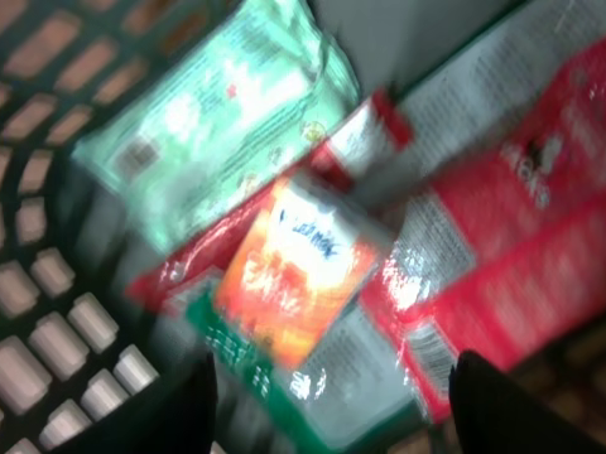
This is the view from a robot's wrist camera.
Q: What left/right and up/down correction puts the packet @ <253, 98> dead ahead of the jaws? Use a full sentence.
A: You point straight at the packet @ <253, 98> after moving 1.3 inches to the left and 1.7 inches up.
Q: Are my fingertips within 2 inches of the barcode @ <432, 352>? Write 1 for yes and 0 for no.
A: 0
Q: What's the camera depth reading for the packet @ <253, 98>? Use a full sentence.
A: From the viewpoint of this photo, the packet @ <253, 98> is 7.3 inches away.
